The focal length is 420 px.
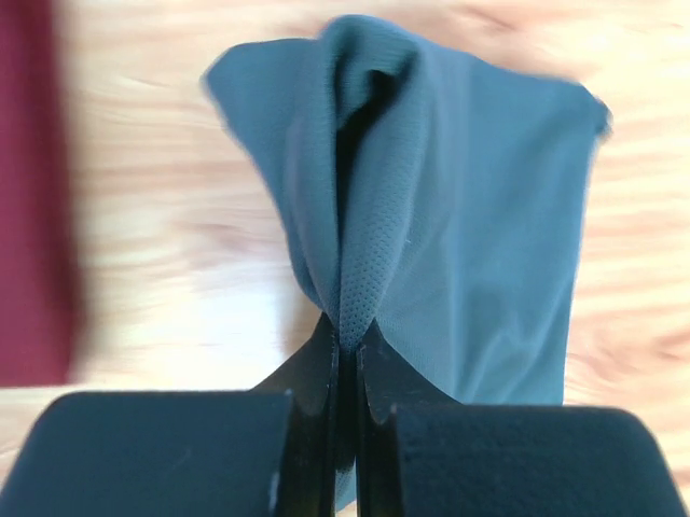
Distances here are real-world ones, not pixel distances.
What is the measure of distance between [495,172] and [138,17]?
21.3cm

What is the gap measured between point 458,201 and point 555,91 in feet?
0.280

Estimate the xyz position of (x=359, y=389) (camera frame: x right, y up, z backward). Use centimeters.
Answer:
(0.1, -2.4, -8.0)

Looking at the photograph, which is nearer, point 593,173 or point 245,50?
point 245,50

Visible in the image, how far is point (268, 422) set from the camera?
32 millimetres

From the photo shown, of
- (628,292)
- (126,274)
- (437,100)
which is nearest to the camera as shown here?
(437,100)

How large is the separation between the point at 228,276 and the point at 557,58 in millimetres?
229

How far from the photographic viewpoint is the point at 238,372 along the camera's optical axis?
0.249 meters

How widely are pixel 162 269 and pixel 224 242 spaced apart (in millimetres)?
39

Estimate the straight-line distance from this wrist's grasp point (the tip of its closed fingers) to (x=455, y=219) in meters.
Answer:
0.114

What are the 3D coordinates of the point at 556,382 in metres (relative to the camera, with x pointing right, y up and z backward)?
(0.127, -0.075, -0.258)

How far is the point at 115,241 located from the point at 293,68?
138 mm

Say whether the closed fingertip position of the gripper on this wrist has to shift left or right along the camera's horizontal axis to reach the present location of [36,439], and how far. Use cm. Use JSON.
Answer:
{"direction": "left", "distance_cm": 2.3}

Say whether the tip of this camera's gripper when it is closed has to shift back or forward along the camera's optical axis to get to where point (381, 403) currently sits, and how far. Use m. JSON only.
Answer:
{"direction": "back", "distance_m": 0.079}

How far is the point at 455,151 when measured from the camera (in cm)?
23.0

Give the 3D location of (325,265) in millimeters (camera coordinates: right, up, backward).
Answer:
(-7, -1, -111)

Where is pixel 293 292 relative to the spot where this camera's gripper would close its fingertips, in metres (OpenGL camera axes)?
(-0.033, 0.002, -0.097)

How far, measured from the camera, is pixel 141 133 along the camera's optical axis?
23.0 cm

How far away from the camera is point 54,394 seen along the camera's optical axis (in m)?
0.243

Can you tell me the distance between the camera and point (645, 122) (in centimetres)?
24.8

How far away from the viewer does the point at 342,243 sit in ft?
0.365

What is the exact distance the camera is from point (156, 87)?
0.748 feet

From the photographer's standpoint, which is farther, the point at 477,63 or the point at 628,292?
the point at 628,292

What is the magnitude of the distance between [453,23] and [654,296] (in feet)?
0.680

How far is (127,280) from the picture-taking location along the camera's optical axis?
0.239 m

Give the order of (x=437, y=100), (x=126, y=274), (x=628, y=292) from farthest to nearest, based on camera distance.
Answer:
(x=628, y=292) > (x=126, y=274) > (x=437, y=100)
